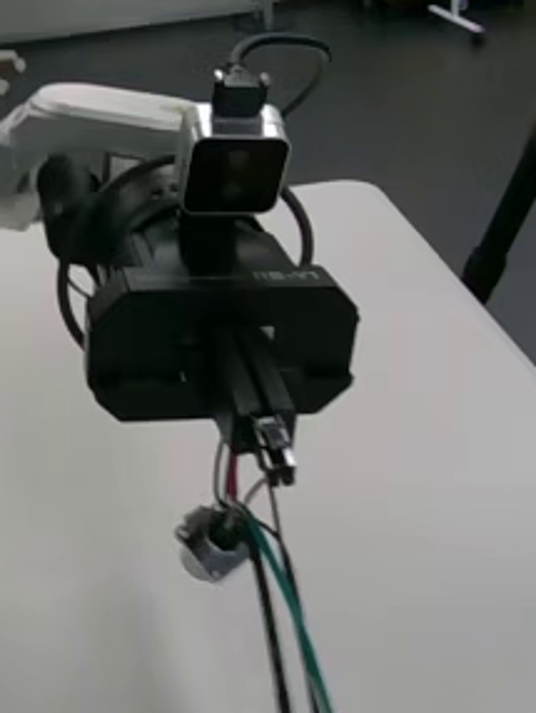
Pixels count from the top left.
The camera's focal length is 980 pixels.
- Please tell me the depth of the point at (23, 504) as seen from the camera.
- 753 mm
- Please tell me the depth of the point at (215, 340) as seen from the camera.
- 419 mm
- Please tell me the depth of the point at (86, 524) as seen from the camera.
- 731 mm
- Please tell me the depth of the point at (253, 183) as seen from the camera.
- 404 mm
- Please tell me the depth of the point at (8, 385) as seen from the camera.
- 899 mm
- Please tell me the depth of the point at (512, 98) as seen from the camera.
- 3689 mm
